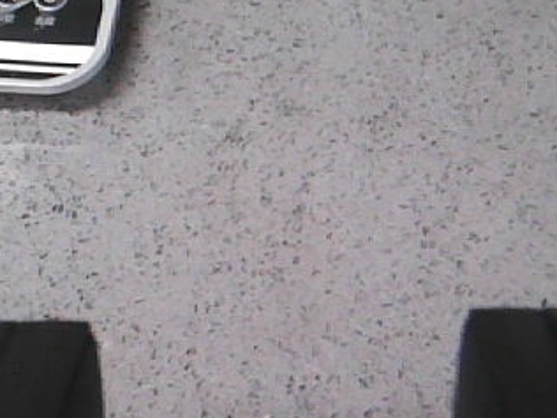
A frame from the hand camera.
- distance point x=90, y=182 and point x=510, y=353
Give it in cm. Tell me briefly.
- Point x=90, y=182 and point x=510, y=353 sit about 21.5cm from each other.
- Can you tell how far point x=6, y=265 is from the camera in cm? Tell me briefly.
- The range from the camera to point x=6, y=265 is 28.1cm.
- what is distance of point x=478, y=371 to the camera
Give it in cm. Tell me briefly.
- Point x=478, y=371 appears at a camera distance of 10.3cm.
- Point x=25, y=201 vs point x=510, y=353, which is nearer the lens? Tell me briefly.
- Between point x=510, y=353 and point x=25, y=201, the nearer to the camera turns out to be point x=510, y=353.
